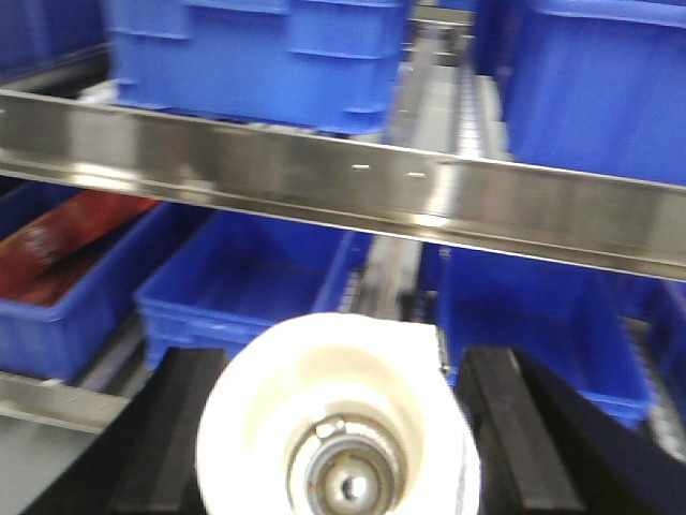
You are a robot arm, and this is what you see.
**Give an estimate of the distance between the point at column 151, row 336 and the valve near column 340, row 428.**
102.2 centimeters

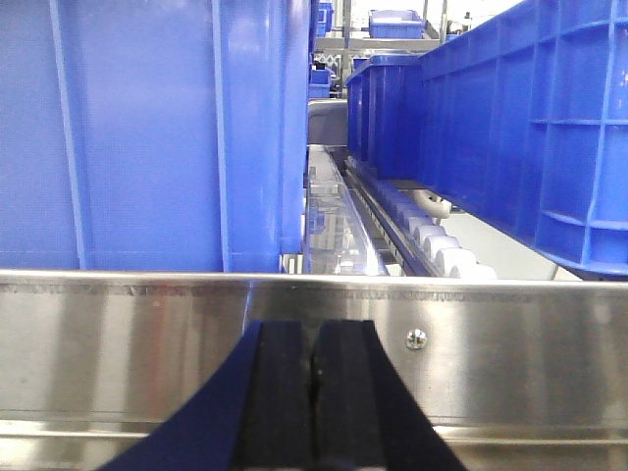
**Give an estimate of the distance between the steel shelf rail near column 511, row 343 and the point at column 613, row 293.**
5.0 centimeters

